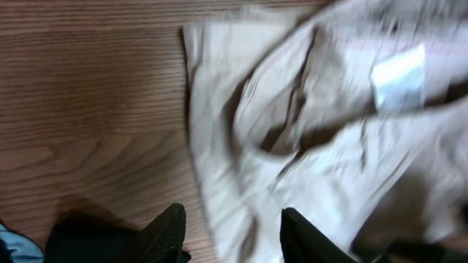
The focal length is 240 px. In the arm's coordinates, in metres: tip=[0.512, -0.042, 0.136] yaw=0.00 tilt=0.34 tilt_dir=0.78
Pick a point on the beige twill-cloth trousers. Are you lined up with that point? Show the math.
Beige twill-cloth trousers: pixel (296, 148)
Where the gripper would land: (198, 135)
Error right in the picture ≈ 0.102 m
Error up in the picture ≈ -0.018 m
Picture right, in the arm's axes = (cos(yaw), sin(yaw)) = (cos(0.00), sin(0.00)) = (1.000, 0.000)
Picture up, in the arm's axes = (-sin(yaw), cos(yaw)) = (0.000, 1.000)
Move = error right × picture right + error up × picture up = 0.102 × (1.000, 0.000) + (-0.018) × (0.000, 1.000) = (0.102, -0.018) m
Goal = tip + move = (0.512, -0.042) + (0.102, -0.018) = (0.614, -0.060) m
Distance to move = √(0.102² + (-0.018)²) = 0.104 m
Lined up (within 0.02 m)? 0.104 ≥ 0.02, so no
